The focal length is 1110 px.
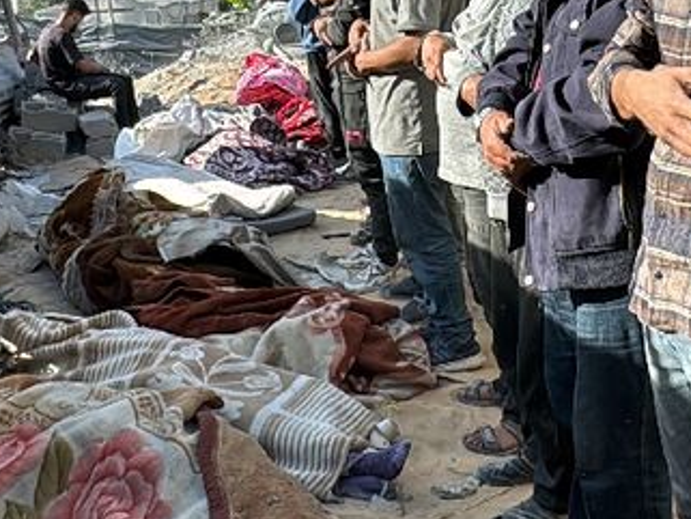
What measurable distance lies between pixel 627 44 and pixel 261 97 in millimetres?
7417

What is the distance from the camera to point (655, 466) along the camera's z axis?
2.40 meters

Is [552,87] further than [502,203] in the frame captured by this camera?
No

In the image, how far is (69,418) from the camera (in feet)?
11.3

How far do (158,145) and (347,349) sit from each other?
453 centimetres

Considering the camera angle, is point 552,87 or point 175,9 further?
point 175,9

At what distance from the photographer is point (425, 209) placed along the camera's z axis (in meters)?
4.61

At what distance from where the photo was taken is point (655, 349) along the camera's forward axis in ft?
6.49

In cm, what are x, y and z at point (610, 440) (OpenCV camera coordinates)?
(58, 39, 241)

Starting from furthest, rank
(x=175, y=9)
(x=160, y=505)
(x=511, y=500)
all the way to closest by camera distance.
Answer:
(x=175, y=9), (x=511, y=500), (x=160, y=505)

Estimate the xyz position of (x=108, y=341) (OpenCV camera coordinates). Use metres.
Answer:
(-0.91, 0.31, 4.39)

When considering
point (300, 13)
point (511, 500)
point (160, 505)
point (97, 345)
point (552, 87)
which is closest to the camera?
point (552, 87)

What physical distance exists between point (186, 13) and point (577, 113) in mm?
19334

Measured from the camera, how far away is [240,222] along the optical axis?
5.97 metres

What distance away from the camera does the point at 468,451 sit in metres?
4.00

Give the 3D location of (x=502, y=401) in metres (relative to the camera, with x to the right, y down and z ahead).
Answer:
(0.60, 0.53, 4.18)

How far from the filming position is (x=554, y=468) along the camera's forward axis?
3309 mm

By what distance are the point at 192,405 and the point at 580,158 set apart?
1750mm

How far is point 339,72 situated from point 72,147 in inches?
192

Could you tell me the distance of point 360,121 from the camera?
577 centimetres

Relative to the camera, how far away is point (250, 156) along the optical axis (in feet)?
26.3

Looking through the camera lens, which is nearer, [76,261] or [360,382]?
[360,382]

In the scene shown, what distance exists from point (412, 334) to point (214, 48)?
10955 mm
